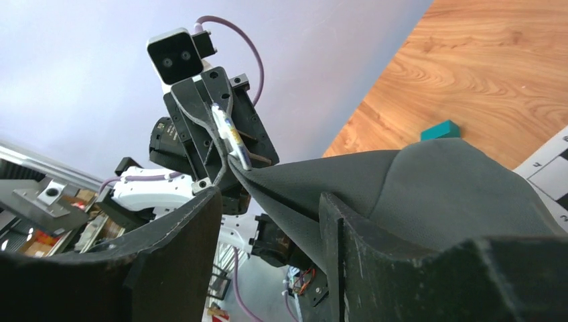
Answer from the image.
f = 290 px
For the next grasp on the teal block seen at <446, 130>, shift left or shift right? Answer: Right!
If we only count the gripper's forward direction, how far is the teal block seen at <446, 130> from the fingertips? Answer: It's 22 cm.
